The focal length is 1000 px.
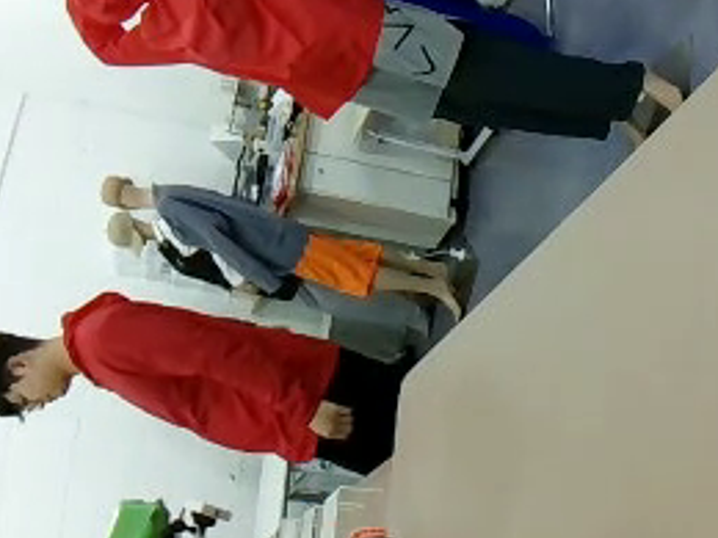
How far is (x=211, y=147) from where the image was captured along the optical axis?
18.145 ft

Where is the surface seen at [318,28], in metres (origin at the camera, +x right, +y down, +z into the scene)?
(-0.101, -0.568, 2.330)

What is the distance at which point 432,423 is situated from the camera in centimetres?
114.1

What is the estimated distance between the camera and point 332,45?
92.17 inches

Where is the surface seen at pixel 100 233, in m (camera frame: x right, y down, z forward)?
(-1.385, -0.188, 5.240)

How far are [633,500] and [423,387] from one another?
24.08 inches

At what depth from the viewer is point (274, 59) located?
2365mm

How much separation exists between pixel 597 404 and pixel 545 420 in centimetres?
10.4

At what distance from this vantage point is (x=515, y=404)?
86.6 centimetres

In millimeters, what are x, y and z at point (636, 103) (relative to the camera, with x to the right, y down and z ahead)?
(743, -449, 2602)

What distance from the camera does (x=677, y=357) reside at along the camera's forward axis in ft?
1.926

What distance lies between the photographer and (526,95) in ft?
8.260

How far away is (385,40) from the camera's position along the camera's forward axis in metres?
2.390

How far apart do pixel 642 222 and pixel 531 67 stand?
6.275 feet

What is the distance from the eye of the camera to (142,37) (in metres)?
2.350
